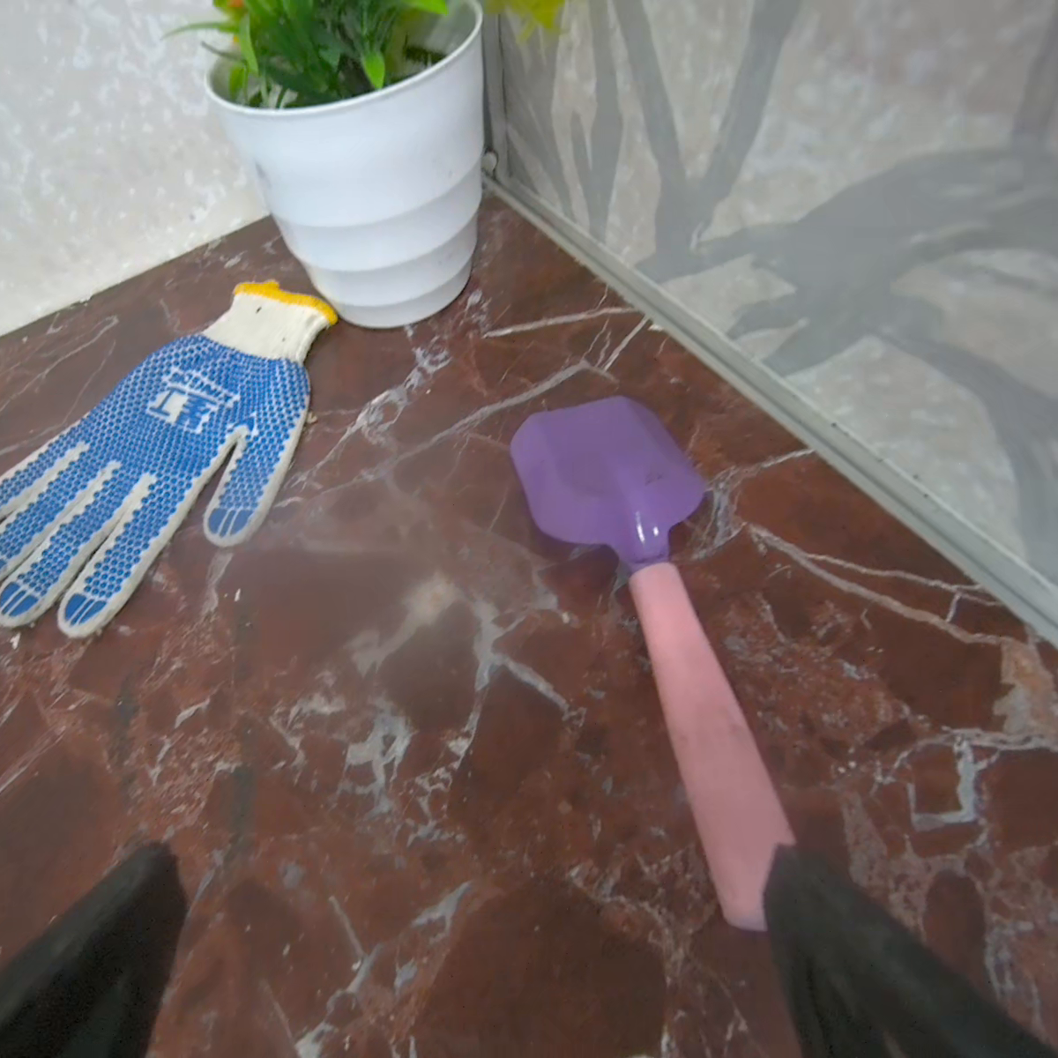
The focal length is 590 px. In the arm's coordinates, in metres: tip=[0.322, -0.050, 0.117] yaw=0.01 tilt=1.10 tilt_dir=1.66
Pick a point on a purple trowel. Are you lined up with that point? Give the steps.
Purple trowel: pixel (611, 475)
Where the gripper would land if lowered straight down: (532, 933)
Gap right in the picture ≈ 0.041 m
Gap up in the picture ≈ 0.144 m
Picture right, in the arm's axes = (cos(yaw), sin(yaw)) = (cos(0.01), sin(0.01)) = (1.000, 0.010)
Picture up, in the arm's axes = (-sin(yaw), cos(yaw)) = (-0.010, 1.000)
Move = gap right × picture right + gap up × picture up = 0.041 × (1.000, 0.010) + 0.144 × (-0.010, 1.000) = (0.040, 0.144) m
New position = tip + move = (0.322, -0.050) + (0.040, 0.144) = (0.362, 0.094) m
Distance to move = √(0.040² + 0.144²) = 0.149 m
Lined up (within 0.02 m)? 0.149 ≥ 0.02, so no
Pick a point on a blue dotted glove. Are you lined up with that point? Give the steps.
Blue dotted glove: pixel (140, 468)
Where the gripper would land if lowered straight down: (532, 933)
Gap right in the picture ≈ -0.191 m
Gap up in the picture ≈ 0.189 m
Picture right, in the arm's axes = (cos(yaw), sin(yaw)) = (cos(0.01), sin(0.01)) = (1.000, 0.010)
Picture up, in the arm's axes = (-sin(yaw), cos(yaw)) = (-0.010, 1.000)
Move = gap right × picture right + gap up × picture up = -0.191 × (1.000, 0.010) + 0.189 × (-0.010, 1.000) = (-0.193, 0.187) m
New position = tip + move = (0.322, -0.050) + (-0.193, 0.187) = (0.129, 0.137) m
Distance to move = √((-0.193)² + 0.187²) = 0.269 m
Lined up (within 0.02 m)? 0.269 ≥ 0.02, so no
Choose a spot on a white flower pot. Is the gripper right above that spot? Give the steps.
White flower pot: pixel (374, 198)
Where the gripper would land if lowered straight down: (532, 933)
Gap right in the picture ≈ -0.052 m
Gap up in the picture ≈ 0.262 m
Picture right, in the arm's axes = (cos(yaw), sin(yaw)) = (cos(0.01), sin(0.01)) = (1.000, 0.010)
Picture up, in the arm's axes = (-sin(yaw), cos(yaw)) = (-0.010, 1.000)
Move = gap right × picture right + gap up × picture up = -0.052 × (1.000, 0.010) + 0.262 × (-0.010, 1.000) = (-0.055, 0.261) m
New position = tip + move = (0.322, -0.050) + (-0.055, 0.261) = (0.267, 0.211) m
Distance to move = √((-0.055)² + 0.261²) = 0.267 m
Lined up (within 0.02 m)? 0.267 ≥ 0.02, so no
